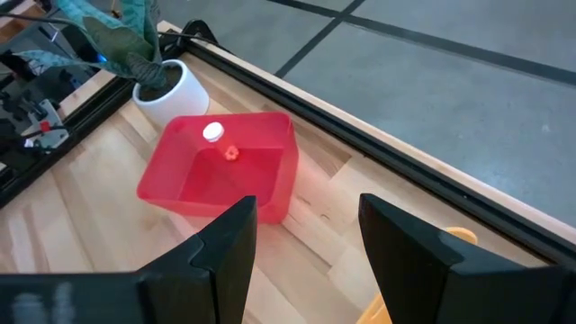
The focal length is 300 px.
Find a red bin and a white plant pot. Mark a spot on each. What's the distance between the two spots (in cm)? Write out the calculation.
Red bin: at (194, 183), depth ≈ 42.4 cm
White plant pot: at (184, 102), depth ≈ 45.6 cm
Difference in the image plane ≈ 12.6 cm
Depth difference = 45.6 − 42.4 = 3.2 cm
Distance = √(difference in the image plane² + depth difference²) = √(12.6² + 3.2²) = 13.0 cm
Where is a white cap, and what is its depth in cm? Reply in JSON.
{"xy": [212, 133], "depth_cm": 37.5}
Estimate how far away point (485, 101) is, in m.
1.246
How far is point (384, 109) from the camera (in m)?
1.384
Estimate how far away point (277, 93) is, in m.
0.450
